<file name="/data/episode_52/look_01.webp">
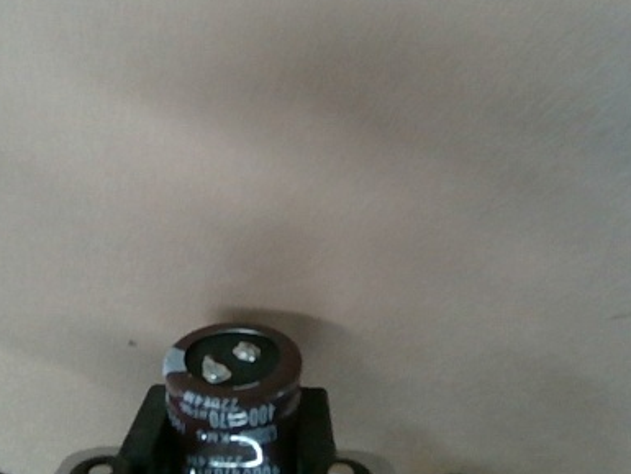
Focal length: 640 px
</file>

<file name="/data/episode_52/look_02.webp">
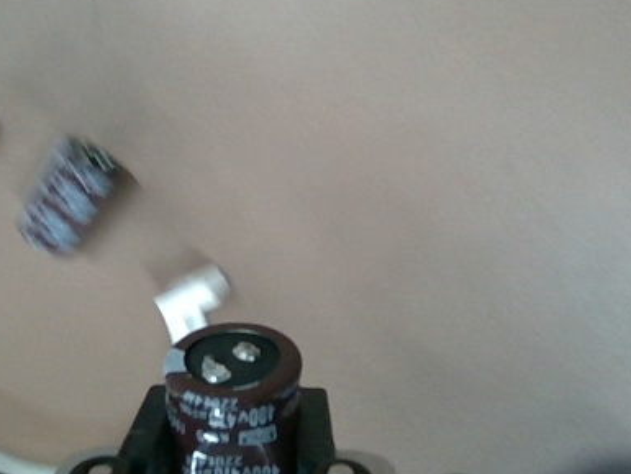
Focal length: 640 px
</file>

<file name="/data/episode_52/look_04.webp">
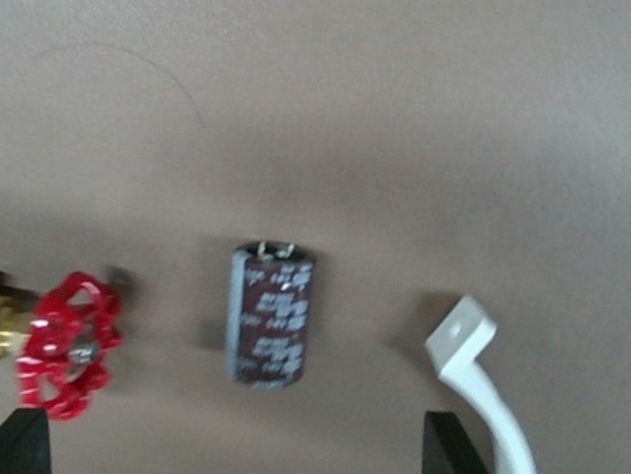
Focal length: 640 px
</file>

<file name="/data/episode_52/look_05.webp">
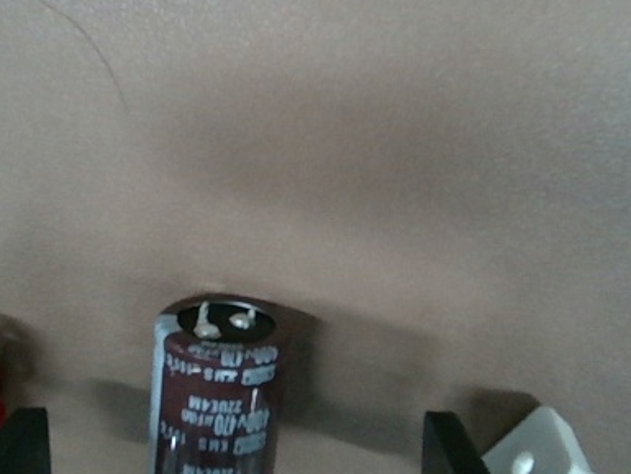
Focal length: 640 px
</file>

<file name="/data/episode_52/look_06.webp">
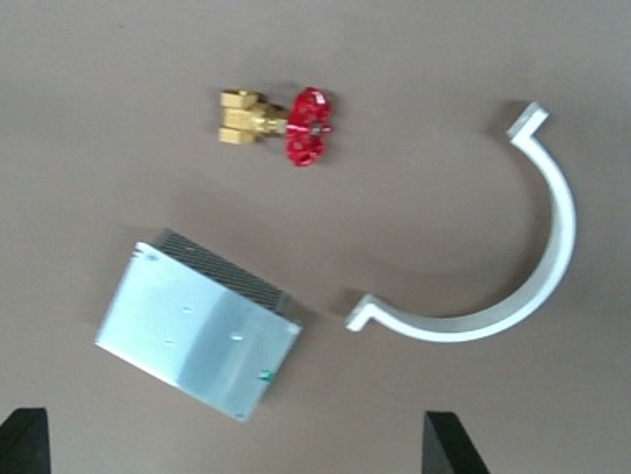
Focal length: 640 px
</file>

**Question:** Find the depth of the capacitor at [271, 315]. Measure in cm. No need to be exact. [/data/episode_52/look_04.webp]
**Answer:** 22 cm

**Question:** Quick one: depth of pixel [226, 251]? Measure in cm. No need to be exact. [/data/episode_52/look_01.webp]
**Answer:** 16 cm

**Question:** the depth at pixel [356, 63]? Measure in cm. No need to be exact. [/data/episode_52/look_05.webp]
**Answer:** 14 cm

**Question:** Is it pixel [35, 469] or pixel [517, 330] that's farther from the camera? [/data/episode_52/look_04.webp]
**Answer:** Pixel [517, 330]

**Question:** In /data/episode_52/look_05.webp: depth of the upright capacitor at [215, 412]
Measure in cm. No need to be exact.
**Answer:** 13 cm

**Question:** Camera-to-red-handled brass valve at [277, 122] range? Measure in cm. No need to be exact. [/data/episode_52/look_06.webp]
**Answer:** 42 cm

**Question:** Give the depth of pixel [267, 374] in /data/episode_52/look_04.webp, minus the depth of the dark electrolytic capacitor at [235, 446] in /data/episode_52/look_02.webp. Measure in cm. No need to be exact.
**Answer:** 10 cm

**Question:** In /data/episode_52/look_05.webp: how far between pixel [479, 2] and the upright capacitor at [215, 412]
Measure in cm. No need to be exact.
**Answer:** 10 cm

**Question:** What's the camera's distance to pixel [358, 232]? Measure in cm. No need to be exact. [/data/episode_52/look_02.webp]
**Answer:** 29 cm

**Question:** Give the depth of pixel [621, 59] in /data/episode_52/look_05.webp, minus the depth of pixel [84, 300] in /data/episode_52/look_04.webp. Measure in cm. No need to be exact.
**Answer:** -9 cm

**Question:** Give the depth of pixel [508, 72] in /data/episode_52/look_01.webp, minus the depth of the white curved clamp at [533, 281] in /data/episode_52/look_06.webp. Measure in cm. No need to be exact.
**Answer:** -31 cm

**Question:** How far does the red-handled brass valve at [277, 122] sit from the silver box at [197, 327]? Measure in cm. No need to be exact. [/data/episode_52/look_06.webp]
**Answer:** 16 cm

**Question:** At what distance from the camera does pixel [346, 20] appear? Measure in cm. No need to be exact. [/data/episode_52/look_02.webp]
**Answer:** 27 cm

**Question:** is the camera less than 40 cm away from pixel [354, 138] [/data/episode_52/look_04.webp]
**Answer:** Yes

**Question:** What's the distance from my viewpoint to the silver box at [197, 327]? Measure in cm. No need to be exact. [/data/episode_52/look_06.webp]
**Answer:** 46 cm

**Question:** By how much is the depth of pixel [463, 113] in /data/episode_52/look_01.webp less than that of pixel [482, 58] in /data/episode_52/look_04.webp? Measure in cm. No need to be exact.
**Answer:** 9 cm

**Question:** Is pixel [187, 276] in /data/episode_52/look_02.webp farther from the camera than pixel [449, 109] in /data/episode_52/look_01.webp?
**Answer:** Yes

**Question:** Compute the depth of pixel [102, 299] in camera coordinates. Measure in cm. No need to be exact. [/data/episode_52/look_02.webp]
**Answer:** 31 cm

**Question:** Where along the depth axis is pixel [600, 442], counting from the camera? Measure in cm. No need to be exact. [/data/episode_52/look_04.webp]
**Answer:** 28 cm

